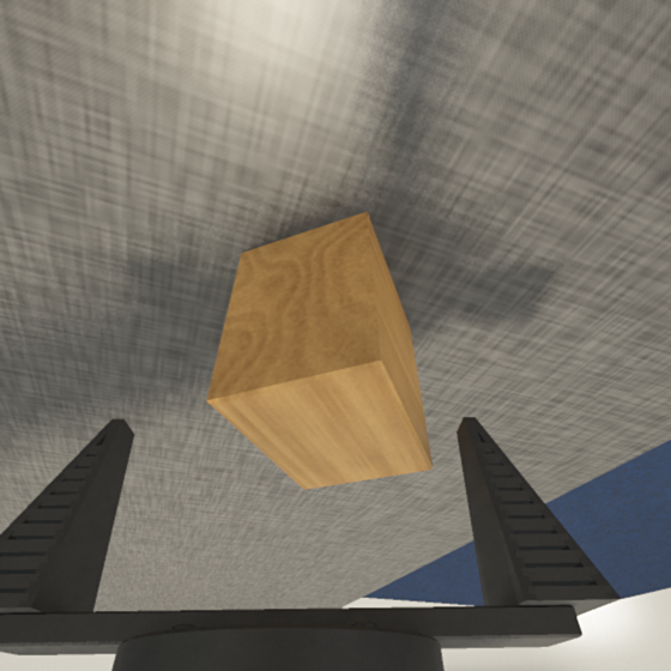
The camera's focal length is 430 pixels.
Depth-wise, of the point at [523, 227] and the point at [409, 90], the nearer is the point at [409, 90].
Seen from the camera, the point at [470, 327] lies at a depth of 0.182 m.
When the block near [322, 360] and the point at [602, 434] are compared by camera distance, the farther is the point at [602, 434].
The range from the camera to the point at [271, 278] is 0.134 m.
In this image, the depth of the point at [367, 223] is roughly 0.135 m.
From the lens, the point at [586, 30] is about 0.103 m away.
